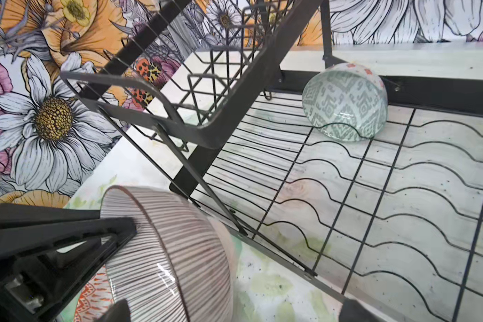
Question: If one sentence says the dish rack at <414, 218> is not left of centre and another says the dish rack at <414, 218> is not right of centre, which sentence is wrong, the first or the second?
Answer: the second

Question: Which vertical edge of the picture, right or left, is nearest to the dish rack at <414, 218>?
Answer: right

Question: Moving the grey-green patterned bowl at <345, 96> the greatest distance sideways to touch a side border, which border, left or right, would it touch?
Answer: left

